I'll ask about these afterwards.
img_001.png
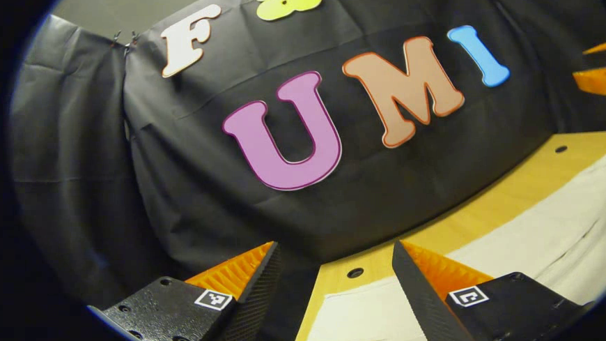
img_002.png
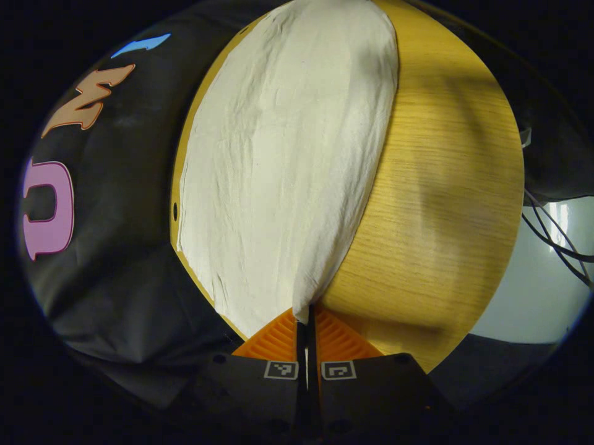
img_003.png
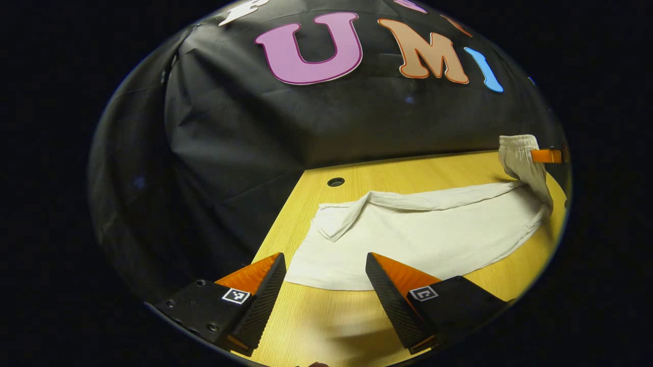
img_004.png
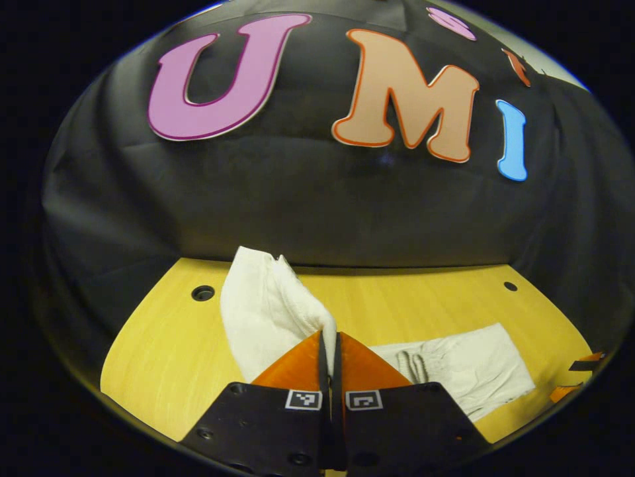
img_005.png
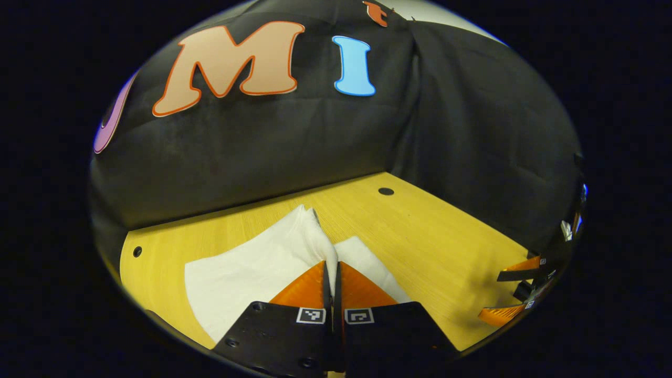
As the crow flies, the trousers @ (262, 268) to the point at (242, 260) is 4.4 cm.
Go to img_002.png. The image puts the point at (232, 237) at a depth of 20.2 cm.
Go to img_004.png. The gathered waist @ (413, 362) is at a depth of 24.1 cm.
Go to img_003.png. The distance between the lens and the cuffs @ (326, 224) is 32.7 cm.
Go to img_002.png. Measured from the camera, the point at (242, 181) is 18.0 cm away.
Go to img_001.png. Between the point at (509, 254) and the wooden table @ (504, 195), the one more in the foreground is the point at (509, 254).
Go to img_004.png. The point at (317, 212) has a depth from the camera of 39.8 cm.
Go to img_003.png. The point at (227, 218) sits 58.7 cm from the camera.
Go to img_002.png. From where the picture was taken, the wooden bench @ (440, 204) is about 7.1 cm away.
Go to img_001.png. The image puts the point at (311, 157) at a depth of 63.1 cm.
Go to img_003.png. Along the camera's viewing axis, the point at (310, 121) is 46.3 cm out.
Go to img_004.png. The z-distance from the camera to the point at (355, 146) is 32.4 cm.
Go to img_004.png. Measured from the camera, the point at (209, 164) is 32.2 cm away.
